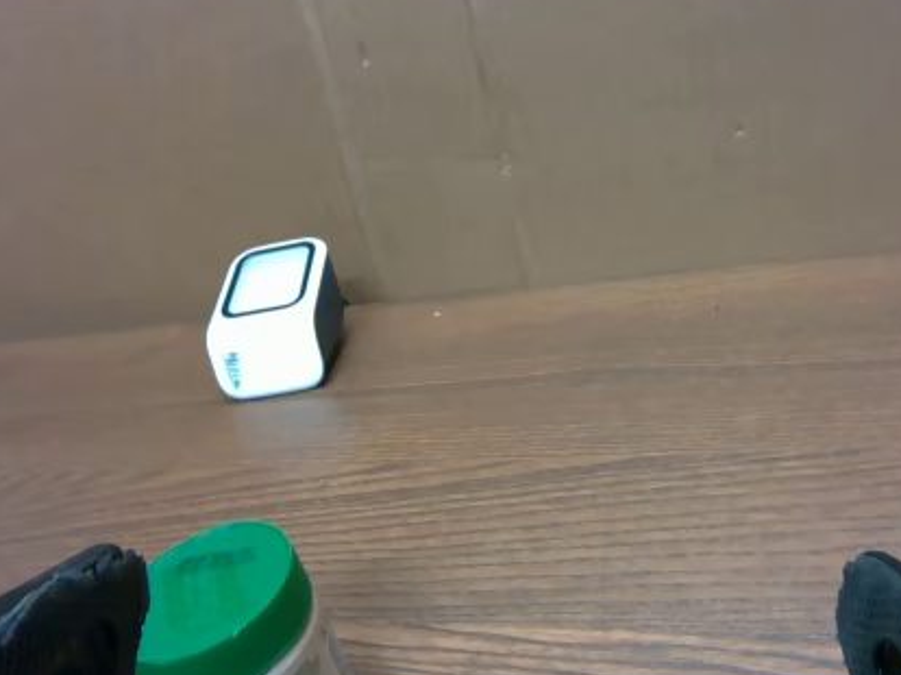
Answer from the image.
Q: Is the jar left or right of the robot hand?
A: left
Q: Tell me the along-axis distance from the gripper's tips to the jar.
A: 9.5 centimeters
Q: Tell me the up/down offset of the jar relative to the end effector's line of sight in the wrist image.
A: down 12.9 centimeters
